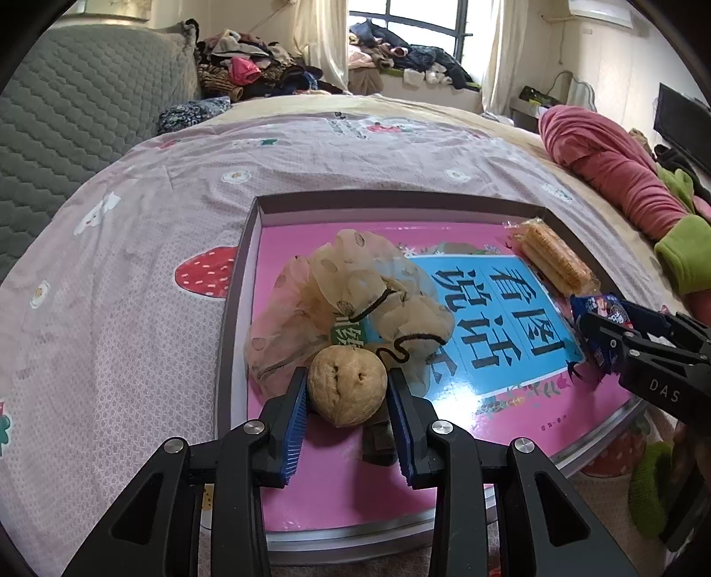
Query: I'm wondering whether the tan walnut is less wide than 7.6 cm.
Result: Yes.
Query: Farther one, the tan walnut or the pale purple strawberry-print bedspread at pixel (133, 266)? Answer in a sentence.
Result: The pale purple strawberry-print bedspread is the more distant one.
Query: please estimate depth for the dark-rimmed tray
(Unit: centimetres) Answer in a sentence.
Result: Its depth is about 22 cm.
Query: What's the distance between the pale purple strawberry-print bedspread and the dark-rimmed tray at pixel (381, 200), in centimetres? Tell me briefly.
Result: Best guess: 22 cm.
